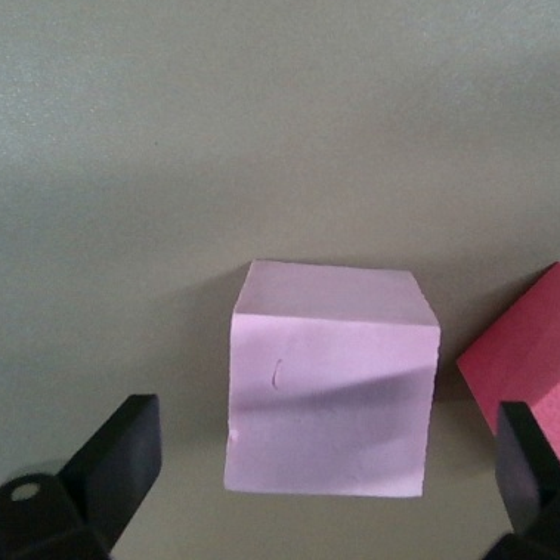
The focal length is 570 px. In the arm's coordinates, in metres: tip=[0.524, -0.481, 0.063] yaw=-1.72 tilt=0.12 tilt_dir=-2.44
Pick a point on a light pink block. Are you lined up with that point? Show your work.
Light pink block: at (333, 345)
Where the gripper would land: (328, 416)
Offset right in the picture ≈ 0.002 m
Offset up in the picture ≈ 0.022 m
Picture right, in the arm's axes = (cos(yaw), sin(yaw)) = (cos(-1.72), sin(-1.72)) = (-0.149, -0.989)
Picture up, in the arm's axes = (-sin(yaw), cos(yaw)) = (0.989, -0.149)
Move = offset right × picture right + offset up × picture up = 0.002 × (-0.149, -0.989) + 0.022 × (0.989, -0.149) = (0.021, -0.005) m
Goal = tip + move = (0.524, -0.481) + (0.021, -0.005) = (0.545, -0.486) m
Distance to move = √(0.021² + (-0.005)²) = 0.022 m
Lined up (within 0.02 m)? 0.022 ≥ 0.02, so no
